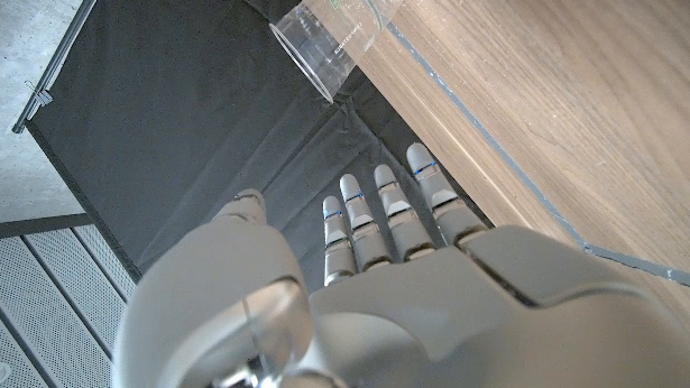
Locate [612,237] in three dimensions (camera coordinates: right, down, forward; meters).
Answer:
(0.267, 0.040, 0.262)

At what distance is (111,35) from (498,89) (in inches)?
40.79

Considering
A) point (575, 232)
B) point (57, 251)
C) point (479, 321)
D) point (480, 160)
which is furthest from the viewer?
point (57, 251)

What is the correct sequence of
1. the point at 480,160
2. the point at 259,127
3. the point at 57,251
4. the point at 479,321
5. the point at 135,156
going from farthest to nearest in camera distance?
the point at 57,251, the point at 135,156, the point at 259,127, the point at 480,160, the point at 479,321

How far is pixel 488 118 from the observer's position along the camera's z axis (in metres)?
0.295

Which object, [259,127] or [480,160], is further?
[259,127]

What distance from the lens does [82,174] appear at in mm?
760

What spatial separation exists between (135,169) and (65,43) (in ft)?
1.476

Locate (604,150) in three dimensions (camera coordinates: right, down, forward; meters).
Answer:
(0.196, -0.030, 0.199)

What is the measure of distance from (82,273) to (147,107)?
3.620ft

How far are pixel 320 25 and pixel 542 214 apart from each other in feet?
1.174

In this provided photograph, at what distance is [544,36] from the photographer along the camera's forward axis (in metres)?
0.175

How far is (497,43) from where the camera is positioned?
210mm

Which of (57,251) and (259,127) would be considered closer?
(259,127)

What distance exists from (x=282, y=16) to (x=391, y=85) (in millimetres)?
359

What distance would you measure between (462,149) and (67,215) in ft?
6.635

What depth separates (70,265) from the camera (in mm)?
1196

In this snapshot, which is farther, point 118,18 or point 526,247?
point 118,18

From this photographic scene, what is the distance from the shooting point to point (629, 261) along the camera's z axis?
0.881 ft

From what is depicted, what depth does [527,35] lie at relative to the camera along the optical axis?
0.184m

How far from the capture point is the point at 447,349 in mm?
52

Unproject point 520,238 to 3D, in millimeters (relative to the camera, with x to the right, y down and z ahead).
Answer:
(46, 11, 67)

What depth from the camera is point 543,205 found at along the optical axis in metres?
0.332
